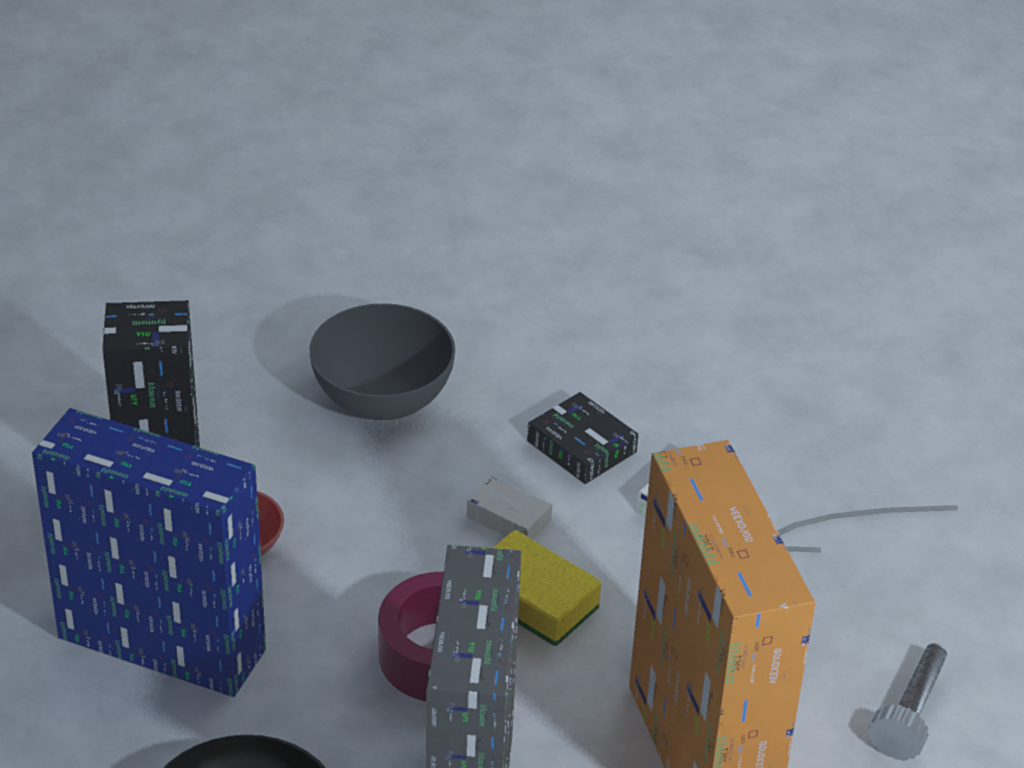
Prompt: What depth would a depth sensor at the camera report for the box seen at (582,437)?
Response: 7.2 ft

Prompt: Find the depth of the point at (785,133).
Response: 8.6 ft

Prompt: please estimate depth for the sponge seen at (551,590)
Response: 6.6 ft

